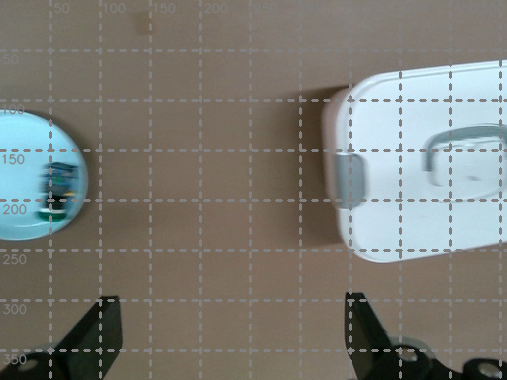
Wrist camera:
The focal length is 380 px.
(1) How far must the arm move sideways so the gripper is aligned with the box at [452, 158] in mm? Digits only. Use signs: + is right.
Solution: +244
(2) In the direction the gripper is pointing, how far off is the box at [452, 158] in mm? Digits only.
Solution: 297
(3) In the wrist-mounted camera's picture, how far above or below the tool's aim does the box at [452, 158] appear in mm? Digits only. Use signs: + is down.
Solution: -35
